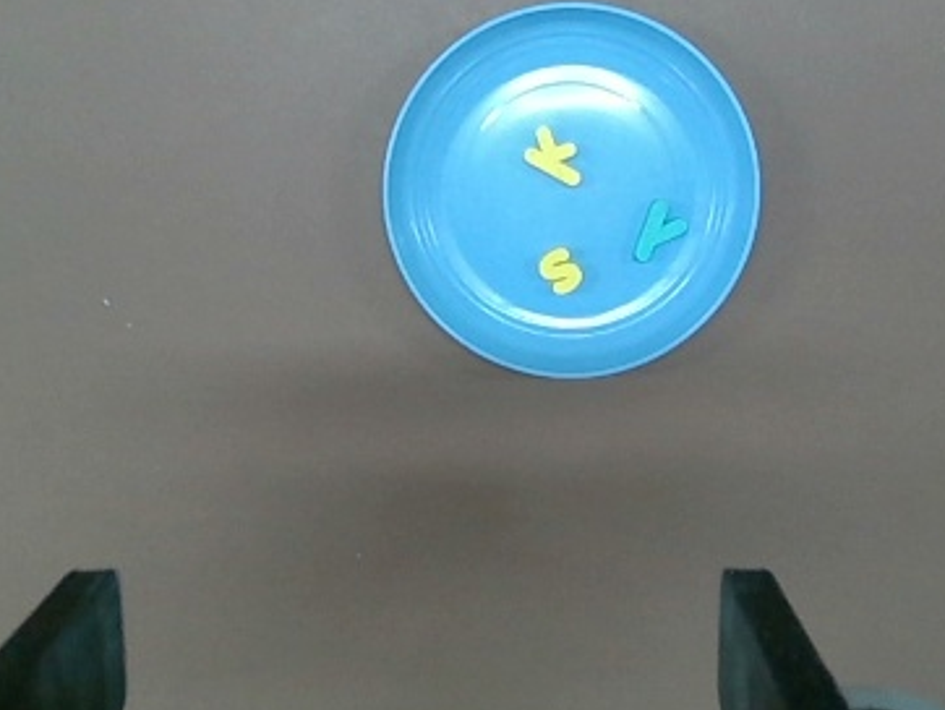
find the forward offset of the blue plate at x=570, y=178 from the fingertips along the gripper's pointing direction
390 millimetres ahead.

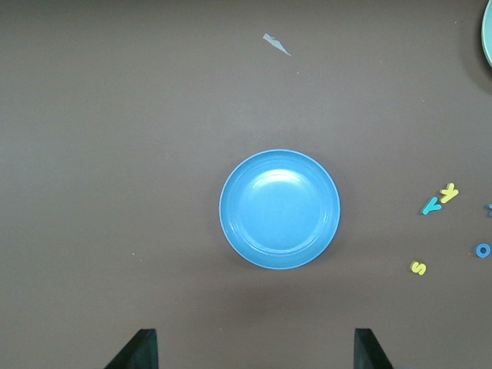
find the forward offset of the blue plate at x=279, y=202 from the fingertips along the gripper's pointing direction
404 millimetres ahead.

